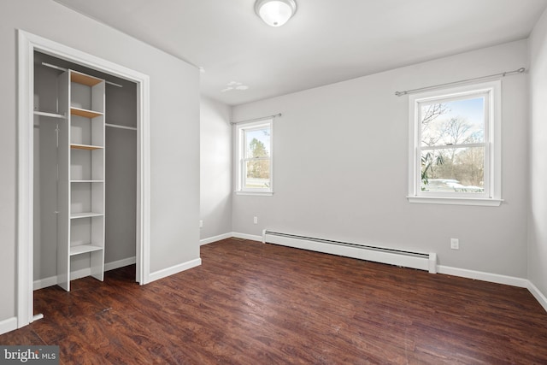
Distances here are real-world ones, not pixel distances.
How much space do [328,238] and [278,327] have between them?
2.34 metres

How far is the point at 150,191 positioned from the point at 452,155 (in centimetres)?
366

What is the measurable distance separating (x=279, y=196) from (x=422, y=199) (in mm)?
2271

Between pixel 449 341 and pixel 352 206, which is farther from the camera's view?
pixel 352 206

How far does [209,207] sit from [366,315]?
3.34 meters

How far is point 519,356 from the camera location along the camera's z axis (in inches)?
69.9

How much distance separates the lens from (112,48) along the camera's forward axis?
2.70 meters

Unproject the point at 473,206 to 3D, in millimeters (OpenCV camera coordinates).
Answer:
(2348, 280, 3166)

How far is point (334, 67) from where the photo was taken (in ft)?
11.9

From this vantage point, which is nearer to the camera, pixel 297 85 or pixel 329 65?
pixel 329 65

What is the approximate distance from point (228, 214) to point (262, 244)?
1.02 m

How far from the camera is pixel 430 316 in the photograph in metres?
2.29

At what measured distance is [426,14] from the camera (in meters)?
2.46

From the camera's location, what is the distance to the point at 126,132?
3.64 m

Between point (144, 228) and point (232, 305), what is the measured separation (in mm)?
1314

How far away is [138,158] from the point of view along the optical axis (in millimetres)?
2971

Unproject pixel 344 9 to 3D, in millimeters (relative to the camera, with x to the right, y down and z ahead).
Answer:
(625, -1530, 2395)

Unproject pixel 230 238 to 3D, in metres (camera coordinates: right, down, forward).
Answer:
(-0.85, 1.09, 5.30)

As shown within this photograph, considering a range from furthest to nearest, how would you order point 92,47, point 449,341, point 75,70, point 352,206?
point 352,206 > point 75,70 > point 92,47 > point 449,341

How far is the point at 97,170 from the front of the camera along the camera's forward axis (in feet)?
10.3

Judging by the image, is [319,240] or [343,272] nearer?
[343,272]

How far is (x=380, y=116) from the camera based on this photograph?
380cm

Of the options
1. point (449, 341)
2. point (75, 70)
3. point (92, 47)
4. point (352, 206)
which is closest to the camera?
point (449, 341)
